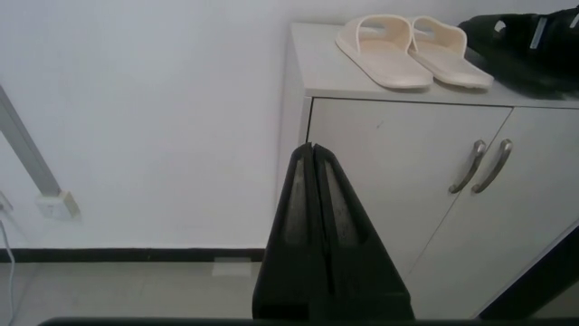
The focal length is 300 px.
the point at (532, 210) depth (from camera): 42.4 cm.
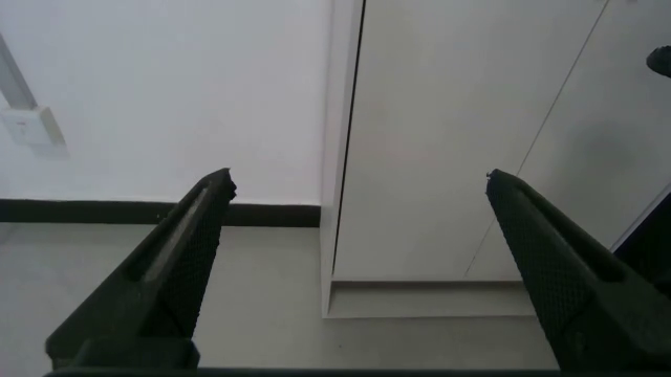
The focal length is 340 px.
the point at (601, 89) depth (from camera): 35.1 cm.
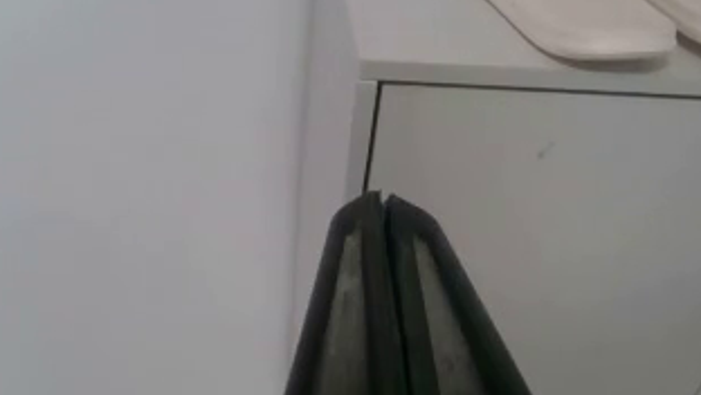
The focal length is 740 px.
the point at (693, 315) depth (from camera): 39.0 cm.
